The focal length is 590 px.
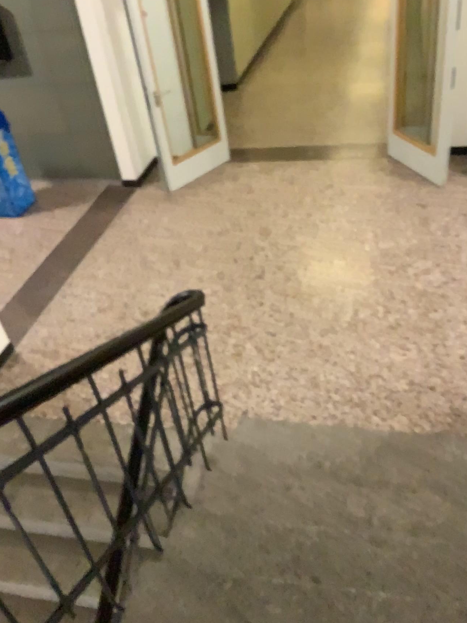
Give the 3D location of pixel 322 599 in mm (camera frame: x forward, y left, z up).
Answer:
(1904, -287, -928)

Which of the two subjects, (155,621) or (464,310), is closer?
(155,621)

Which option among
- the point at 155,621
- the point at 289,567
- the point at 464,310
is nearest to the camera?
the point at 155,621

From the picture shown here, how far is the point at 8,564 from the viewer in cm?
302

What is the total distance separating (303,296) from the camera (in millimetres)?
4445

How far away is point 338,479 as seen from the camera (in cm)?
264

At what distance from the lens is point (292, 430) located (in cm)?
322

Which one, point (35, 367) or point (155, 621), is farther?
point (35, 367)

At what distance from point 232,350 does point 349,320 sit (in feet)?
2.82

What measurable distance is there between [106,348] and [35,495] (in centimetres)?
181

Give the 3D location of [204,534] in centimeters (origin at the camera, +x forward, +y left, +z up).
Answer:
(229, 11, -86)

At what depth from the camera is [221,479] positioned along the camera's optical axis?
2.70m

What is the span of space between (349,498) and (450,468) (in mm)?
556

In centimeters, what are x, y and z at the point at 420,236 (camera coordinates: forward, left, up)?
(486, -156, 63)

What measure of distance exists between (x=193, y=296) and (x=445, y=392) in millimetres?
1739

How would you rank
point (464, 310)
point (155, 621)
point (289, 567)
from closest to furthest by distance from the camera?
point (155, 621)
point (289, 567)
point (464, 310)

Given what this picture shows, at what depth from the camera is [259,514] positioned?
94.8 inches

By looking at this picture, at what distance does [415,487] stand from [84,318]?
286cm

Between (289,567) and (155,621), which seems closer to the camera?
(155,621)

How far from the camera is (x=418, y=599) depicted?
189cm

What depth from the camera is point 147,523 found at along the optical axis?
2327 millimetres

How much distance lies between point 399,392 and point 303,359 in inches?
26.3

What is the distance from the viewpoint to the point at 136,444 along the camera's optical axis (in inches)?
86.4
